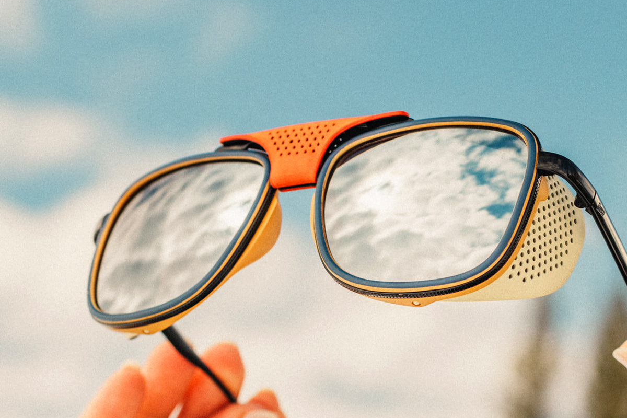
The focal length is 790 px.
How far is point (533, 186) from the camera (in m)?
0.183
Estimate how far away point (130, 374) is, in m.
0.245
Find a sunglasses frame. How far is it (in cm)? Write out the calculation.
Position in the image: (316, 177)
Edge pixels: (96, 234), (597, 199)
Apparent size = √((597 − 96)² + (234 − 199)²) = 502 px
True size ≈ 13.3 cm
Distance = focal length × true size ÷ apparent size = 790 × 13.3 ÷ 502 = 20.9 cm
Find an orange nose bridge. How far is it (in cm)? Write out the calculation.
Position in the image: (301, 147)
Edge pixels: (222, 144), (407, 113)
Apparent size = √((407 − 222)² + (144 − 113)²) = 188 px
True size ≈ 5.0 cm
Distance = focal length × true size ÷ apparent size = 790 × 5.0 ÷ 188 = 21.0 cm
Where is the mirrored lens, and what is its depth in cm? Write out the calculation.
Position in the image: (424, 203)
Edge pixels: (327, 243), (526, 162)
Apparent size = √((526 − 327)² + (243 − 162)²) = 215 px
True size ≈ 5.4 cm
Distance = focal length × true size ÷ apparent size = 790 × 5.4 ÷ 215 = 19.8 cm
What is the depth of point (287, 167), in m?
0.211
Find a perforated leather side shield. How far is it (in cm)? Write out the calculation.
Position in the image: (541, 251)
Edge pixels: (503, 299), (573, 197)
Apparent size = √((573 − 503)² + (299 − 197)²) = 124 px
True size ≈ 3.0 cm
Distance = focal length × true size ÷ apparent size = 790 × 3.0 ÷ 124 = 19.1 cm
